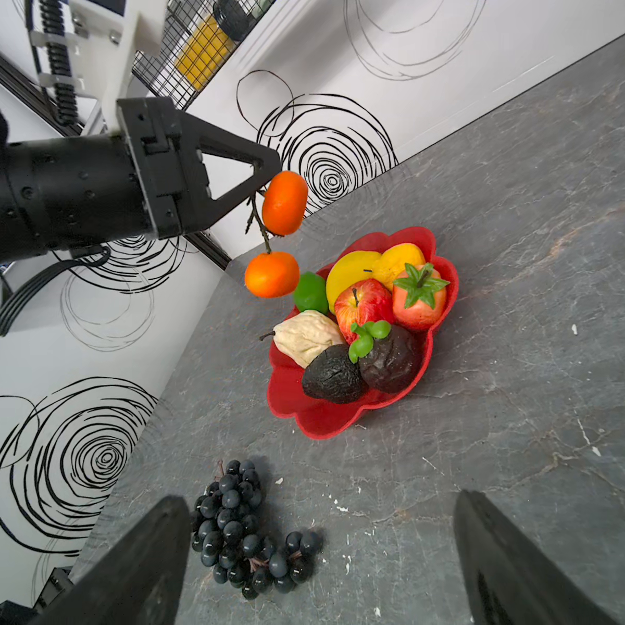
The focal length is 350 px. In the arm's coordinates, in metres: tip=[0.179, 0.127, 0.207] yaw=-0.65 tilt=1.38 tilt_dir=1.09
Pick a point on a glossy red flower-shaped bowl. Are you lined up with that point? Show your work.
Glossy red flower-shaped bowl: pixel (319, 422)
Where the gripper would land if it went straight down: (553, 623)
Offset right in the image ≈ -0.140 m
Offset up in the image ≈ 0.159 m
Image right, in the arm's axes = (cos(yaw), sin(yaw)) = (cos(-0.65), sin(-0.65)) = (0.796, -0.605)
Image up, in the arm's axes = (-sin(yaw), cos(yaw)) = (0.605, 0.796)
Move = offset right × image right + offset up × image up = -0.140 × (0.796, -0.605) + 0.159 × (0.605, 0.796) = (-0.015, 0.211) m
New position = tip + move = (0.179, 0.127) + (-0.015, 0.211) = (0.164, 0.338) m
Distance to move = √((-0.015)² + 0.211²) = 0.212 m
Lined up (within 0.02 m)? 0.212 ≥ 0.02, so no
